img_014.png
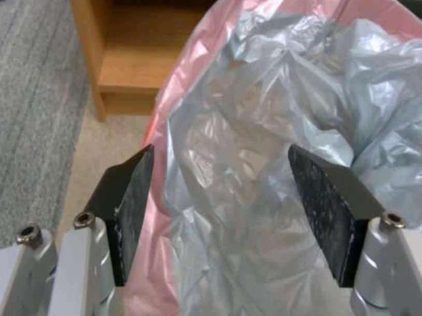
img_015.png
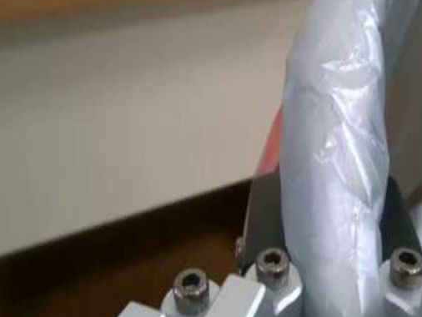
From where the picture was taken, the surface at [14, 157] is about thirty-three centimetres away.
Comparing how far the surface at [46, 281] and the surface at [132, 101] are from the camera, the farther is the surface at [46, 281].
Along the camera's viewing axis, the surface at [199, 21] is thirty-two centimetres out.
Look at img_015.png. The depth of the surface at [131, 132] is thirty-five centimetres.
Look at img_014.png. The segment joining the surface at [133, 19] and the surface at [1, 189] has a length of thirty-three centimetres.
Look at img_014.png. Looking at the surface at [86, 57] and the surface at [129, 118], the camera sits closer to the surface at [86, 57].
